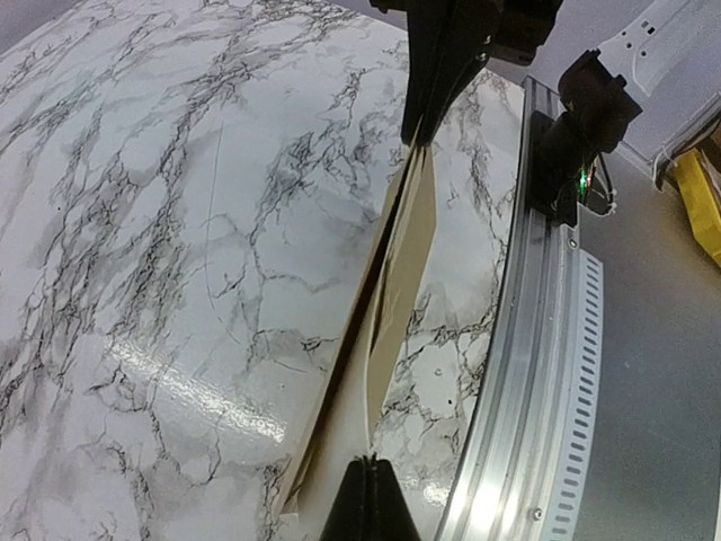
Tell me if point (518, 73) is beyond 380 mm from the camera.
Yep.
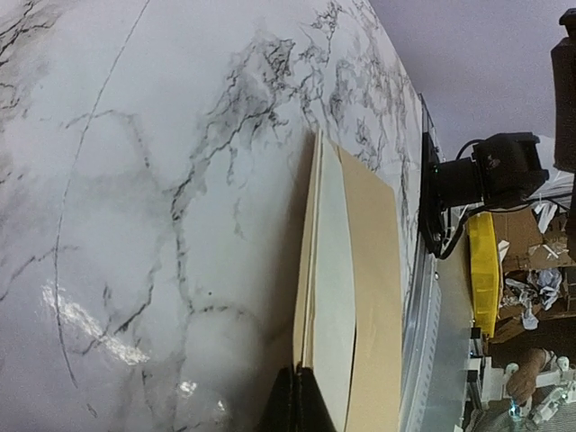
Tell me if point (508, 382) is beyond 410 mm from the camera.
Yep.
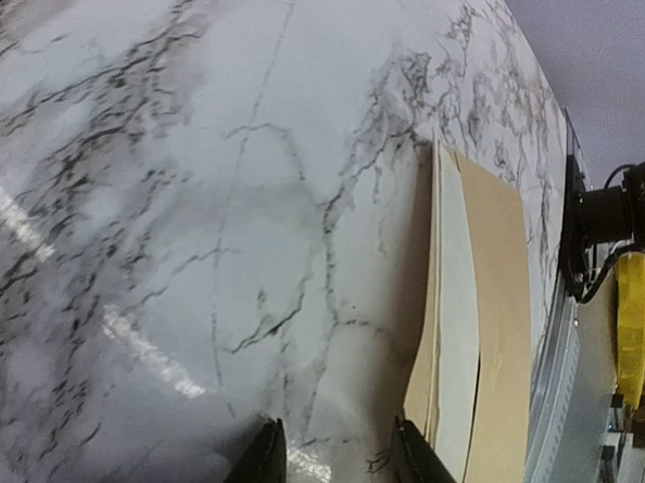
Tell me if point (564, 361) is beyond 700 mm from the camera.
Nope.
